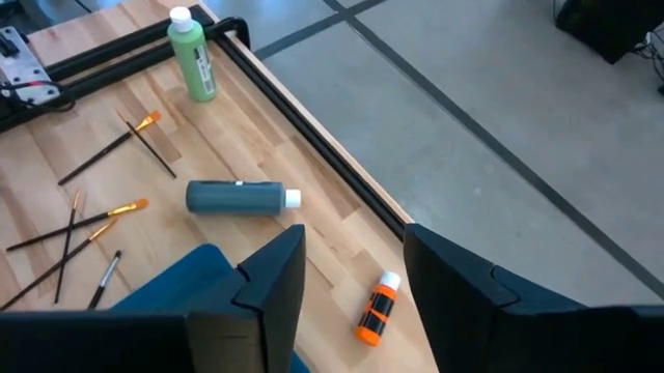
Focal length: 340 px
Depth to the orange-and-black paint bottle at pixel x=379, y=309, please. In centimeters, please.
45.4 cm
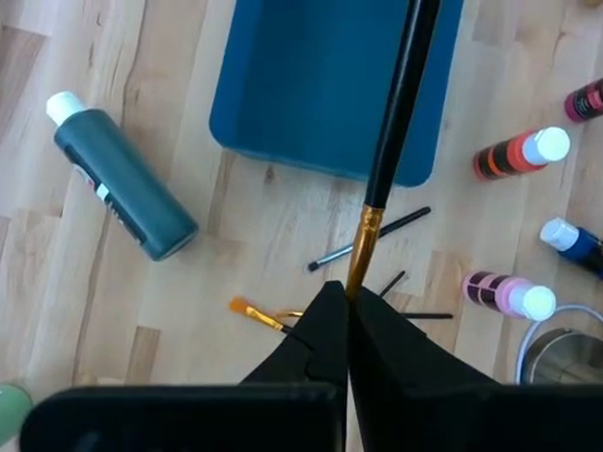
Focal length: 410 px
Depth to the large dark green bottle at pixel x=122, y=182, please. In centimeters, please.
34.3 cm
